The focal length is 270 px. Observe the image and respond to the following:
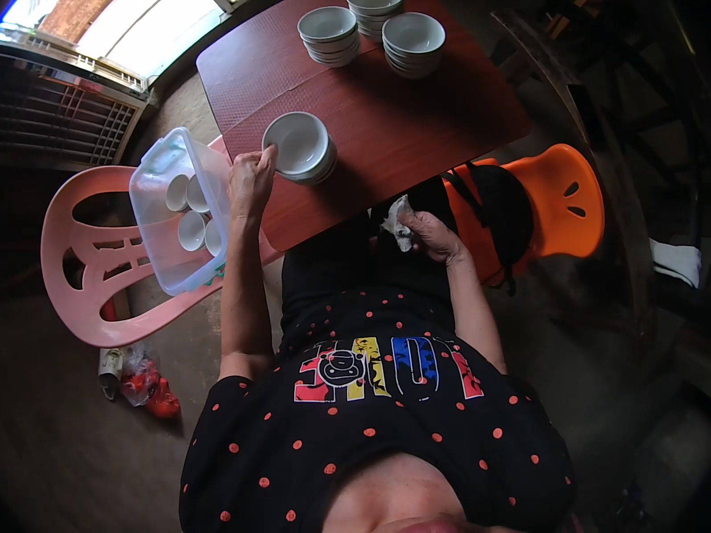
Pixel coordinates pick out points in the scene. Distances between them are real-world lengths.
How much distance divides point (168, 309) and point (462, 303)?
2.013ft

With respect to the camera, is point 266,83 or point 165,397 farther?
point 165,397

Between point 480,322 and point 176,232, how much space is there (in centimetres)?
69.4

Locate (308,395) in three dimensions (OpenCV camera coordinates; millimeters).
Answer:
(-45, 128, 246)

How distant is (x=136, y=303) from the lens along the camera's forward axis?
1129 millimetres

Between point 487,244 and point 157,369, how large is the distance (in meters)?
1.701

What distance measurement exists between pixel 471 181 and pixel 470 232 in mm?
142

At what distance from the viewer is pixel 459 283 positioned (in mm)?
441

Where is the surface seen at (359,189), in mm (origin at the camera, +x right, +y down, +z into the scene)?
(8, -139, 478)

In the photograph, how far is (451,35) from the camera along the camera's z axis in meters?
0.382

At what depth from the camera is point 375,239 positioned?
19.34 inches

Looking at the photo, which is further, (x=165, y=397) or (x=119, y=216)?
(x=165, y=397)

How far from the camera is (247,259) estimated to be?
1.128 feet

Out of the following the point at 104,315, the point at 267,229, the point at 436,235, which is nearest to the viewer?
the point at 436,235

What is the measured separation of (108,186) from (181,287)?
1.266 feet

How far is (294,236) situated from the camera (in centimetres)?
50.3

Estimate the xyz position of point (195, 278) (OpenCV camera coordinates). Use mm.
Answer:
(-322, 25, 484)

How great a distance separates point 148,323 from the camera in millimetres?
440

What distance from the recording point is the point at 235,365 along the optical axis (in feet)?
1.061

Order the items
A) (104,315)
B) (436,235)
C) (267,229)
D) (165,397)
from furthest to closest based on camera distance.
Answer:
(165,397) > (104,315) > (267,229) > (436,235)

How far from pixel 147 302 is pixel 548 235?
1.743 meters

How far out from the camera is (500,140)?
1.449 ft

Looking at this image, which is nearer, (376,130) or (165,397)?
(376,130)
